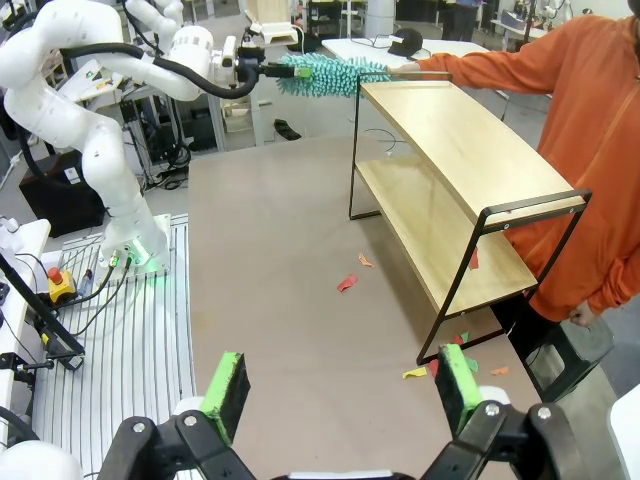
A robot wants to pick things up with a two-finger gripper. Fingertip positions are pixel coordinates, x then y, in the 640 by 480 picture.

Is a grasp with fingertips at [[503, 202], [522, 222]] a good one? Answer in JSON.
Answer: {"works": true}

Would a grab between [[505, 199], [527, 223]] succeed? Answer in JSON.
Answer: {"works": true}

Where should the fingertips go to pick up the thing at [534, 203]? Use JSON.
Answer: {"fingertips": [[502, 196], [536, 225]]}

